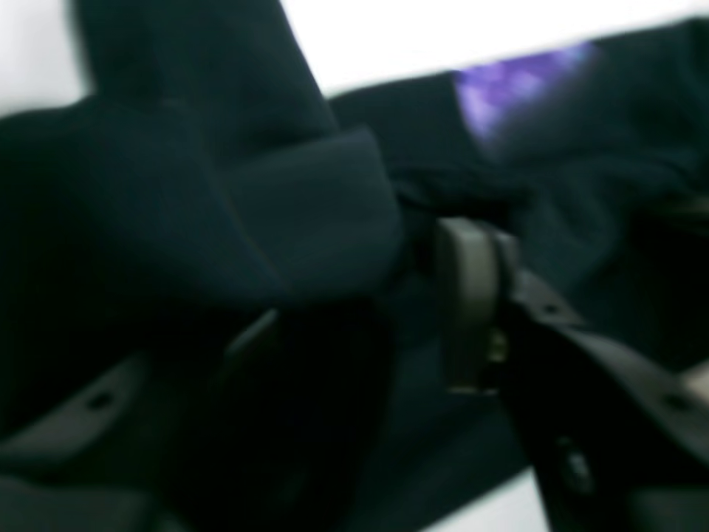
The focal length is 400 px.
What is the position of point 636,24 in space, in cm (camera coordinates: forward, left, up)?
(20.5, -15.5, 13.3)

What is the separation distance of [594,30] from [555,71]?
0.144 feet

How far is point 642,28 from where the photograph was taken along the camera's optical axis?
0.661 ft

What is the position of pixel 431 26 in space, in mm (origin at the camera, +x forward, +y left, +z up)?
(187, -37, 113)

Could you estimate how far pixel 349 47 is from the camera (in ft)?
0.59

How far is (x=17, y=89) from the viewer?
0.15 meters

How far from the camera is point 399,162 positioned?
15.5cm

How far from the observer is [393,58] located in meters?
0.18

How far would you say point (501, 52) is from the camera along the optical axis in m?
0.19

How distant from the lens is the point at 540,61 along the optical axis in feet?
0.63

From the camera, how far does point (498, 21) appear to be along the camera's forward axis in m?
0.19

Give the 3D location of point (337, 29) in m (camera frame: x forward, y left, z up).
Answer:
(0.181, 0.007, 0.105)

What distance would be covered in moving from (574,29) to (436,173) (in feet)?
0.42

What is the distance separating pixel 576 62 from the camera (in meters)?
0.19
